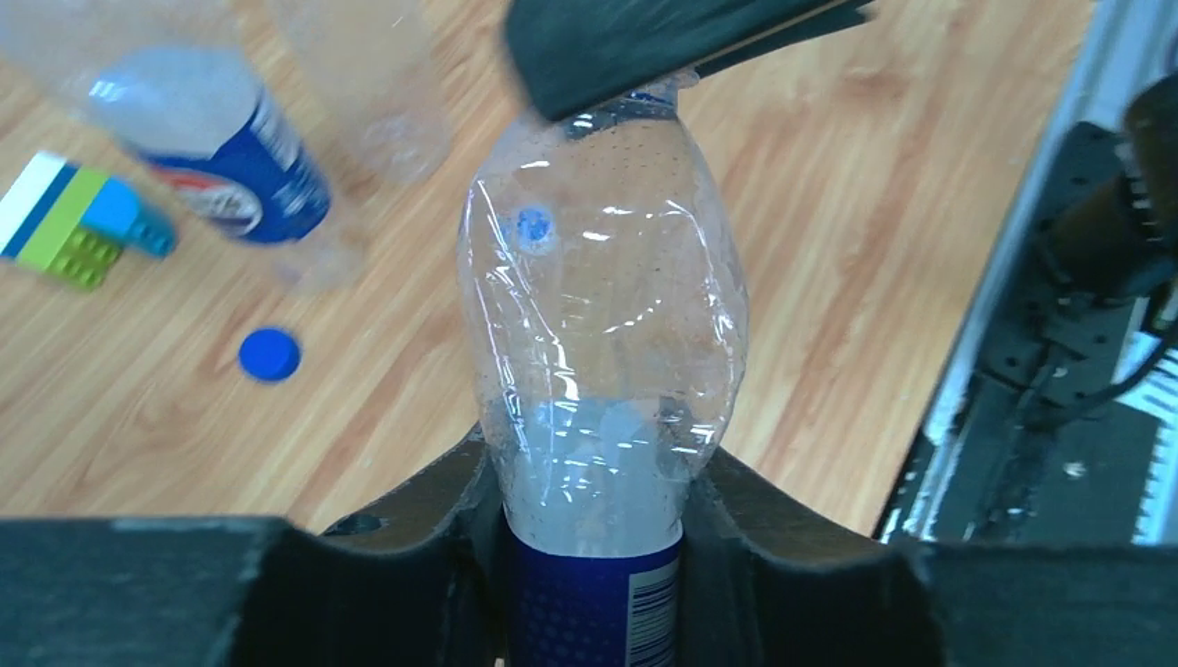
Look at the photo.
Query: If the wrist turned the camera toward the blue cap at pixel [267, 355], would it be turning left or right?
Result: left
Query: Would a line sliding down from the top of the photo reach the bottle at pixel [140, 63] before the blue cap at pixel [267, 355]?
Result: yes
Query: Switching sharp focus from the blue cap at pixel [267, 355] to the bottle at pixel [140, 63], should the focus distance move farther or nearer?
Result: nearer
